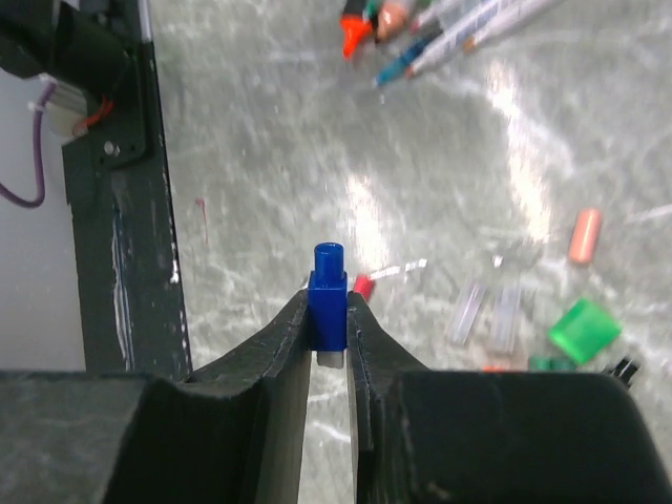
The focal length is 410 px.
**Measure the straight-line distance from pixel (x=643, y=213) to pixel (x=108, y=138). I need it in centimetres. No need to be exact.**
Around 44 cm.

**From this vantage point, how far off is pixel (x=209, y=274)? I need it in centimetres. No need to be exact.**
Around 35 cm.

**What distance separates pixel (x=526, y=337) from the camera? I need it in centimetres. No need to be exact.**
Around 26 cm.

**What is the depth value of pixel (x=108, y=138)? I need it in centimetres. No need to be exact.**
Around 39 cm.

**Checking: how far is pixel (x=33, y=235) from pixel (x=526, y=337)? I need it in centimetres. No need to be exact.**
Around 48 cm.

